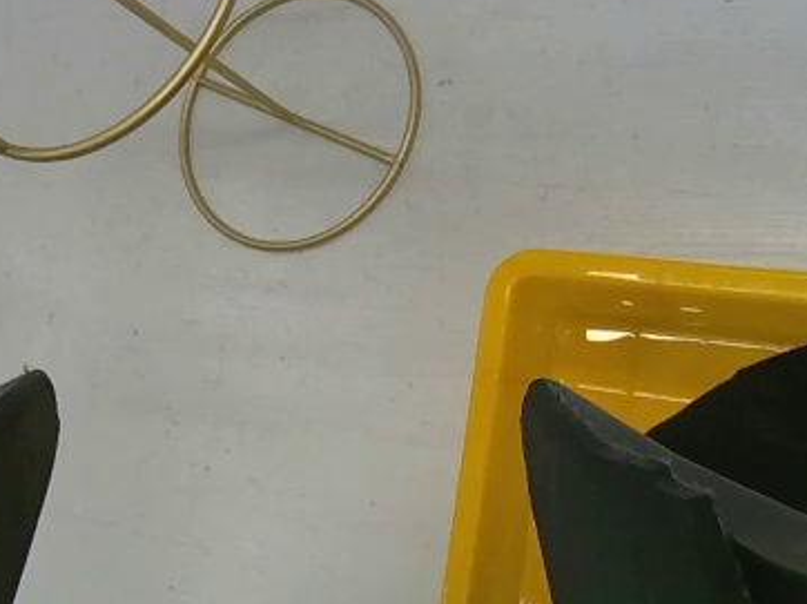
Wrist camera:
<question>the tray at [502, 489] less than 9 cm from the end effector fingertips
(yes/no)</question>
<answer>no</answer>
